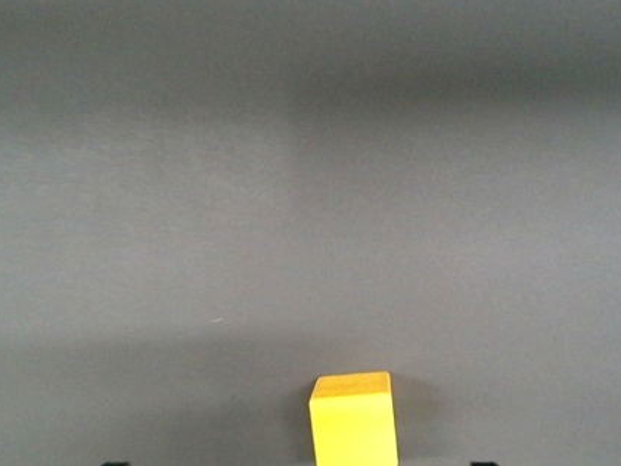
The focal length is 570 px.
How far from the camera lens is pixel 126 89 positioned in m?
0.402

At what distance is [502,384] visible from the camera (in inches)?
14.83

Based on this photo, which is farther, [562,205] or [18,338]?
[18,338]

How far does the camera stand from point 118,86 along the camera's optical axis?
0.402 metres

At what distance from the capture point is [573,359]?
371 millimetres

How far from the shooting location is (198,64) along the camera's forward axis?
0.395 metres

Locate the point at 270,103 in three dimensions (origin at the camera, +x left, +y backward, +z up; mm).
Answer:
(26, -390, 85)

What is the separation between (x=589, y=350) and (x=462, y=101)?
0.186 metres

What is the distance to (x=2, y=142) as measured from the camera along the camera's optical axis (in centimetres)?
41.3

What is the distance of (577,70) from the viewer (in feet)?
1.203

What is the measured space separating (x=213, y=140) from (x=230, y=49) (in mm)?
61

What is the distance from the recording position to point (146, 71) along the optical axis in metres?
0.400

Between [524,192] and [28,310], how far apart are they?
0.357 meters

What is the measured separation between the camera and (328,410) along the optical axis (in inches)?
13.35

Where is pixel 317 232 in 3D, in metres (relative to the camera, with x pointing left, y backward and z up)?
(-0.005, -0.389, 0.000)

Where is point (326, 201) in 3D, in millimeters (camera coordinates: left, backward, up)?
(-11, -387, 21)

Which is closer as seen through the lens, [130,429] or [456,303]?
[456,303]

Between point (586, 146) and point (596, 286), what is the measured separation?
0.300 feet

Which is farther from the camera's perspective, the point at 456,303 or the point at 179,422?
the point at 179,422

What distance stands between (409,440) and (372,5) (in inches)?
11.53

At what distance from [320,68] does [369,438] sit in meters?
0.240
